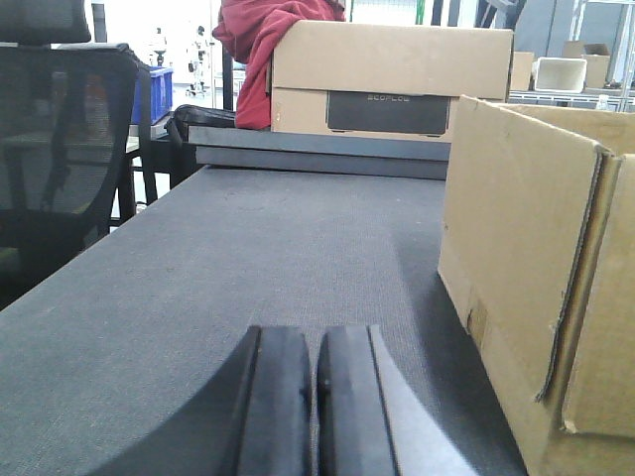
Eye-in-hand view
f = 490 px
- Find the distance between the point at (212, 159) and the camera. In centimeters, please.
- Approximately 99.2 centimeters.
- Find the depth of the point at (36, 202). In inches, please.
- 42.1 inches or so.
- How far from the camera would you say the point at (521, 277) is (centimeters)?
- Estimated at 31.2 centimeters.
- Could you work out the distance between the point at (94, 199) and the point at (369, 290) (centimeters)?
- I get 77.0 centimeters.
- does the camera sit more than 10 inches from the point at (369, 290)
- yep
